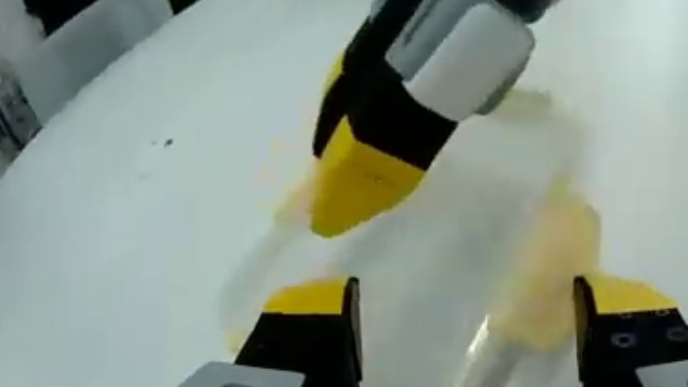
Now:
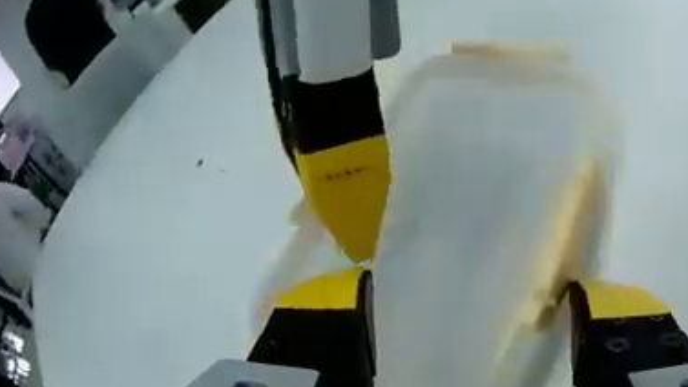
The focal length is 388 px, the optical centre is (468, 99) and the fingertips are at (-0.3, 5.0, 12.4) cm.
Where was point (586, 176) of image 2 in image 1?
[557, 208]
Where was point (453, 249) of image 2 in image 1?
[425, 265]
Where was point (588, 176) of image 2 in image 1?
[559, 209]
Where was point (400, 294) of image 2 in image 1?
[369, 303]
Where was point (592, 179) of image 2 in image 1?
[561, 212]
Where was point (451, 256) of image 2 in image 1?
[423, 272]
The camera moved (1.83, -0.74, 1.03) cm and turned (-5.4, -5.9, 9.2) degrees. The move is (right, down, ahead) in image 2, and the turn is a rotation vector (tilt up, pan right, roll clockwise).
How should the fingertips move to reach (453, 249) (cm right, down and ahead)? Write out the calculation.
In image 1: (425, 265)
Lens distortion: small
Without the rotation = (425, 265) rotated by (5.4, 5.9, -9.2) degrees = (489, 224)
Parallax in x = 489 − 453 = 36 px
Pixels from centre = 489 − 468 = 21 px
Depth = (focal length × move right − pixels from centre × move ahead) / parallax = (388 × 1.83 − 21 × 1.03) / 36 = (710.04 − 21.63) / 36 = 688.41 / 36 = 19.1 cm
Right of the camera ≈ -0.8 cm
Down from the camera ≈ 7.8 cm
From the fingertips = (right, down, depth) − fingertips = (-0.8, 7.8, 19.1) − (-0.3, 5.0, 12.4) = (-0.5, 2.8, 6.7) cm
If I closed now, would that point be between the fingertips? no
